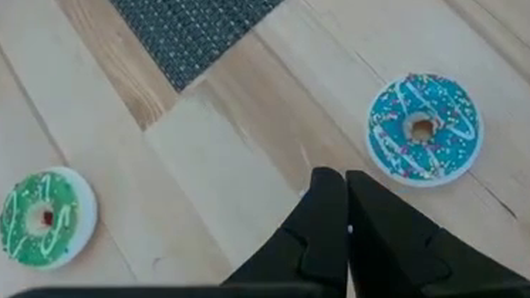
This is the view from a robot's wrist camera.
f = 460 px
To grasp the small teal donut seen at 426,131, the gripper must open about 4.6 centimeters.
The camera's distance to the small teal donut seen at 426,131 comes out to 19.8 centimeters.
